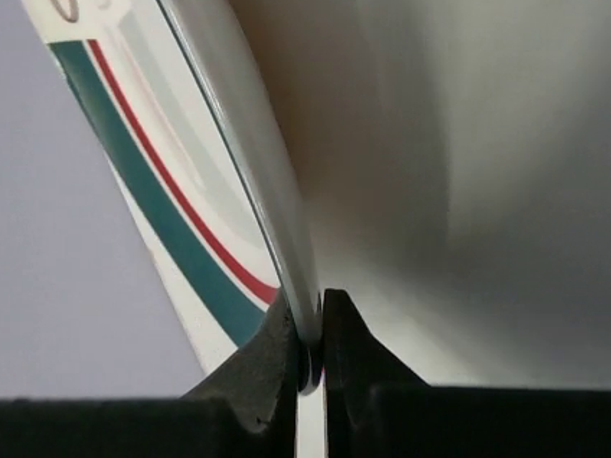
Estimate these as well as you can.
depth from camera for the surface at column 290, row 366 94mm
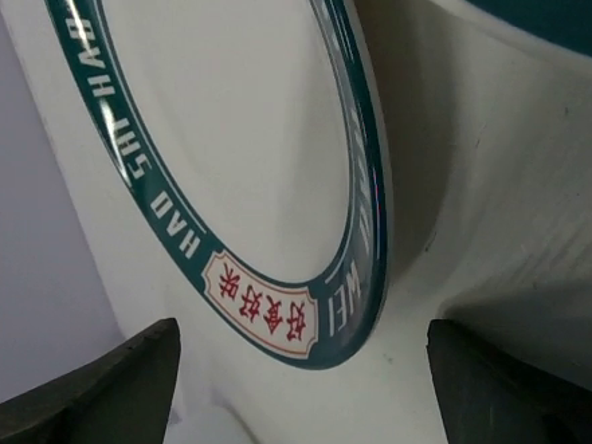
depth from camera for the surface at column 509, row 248 108mm
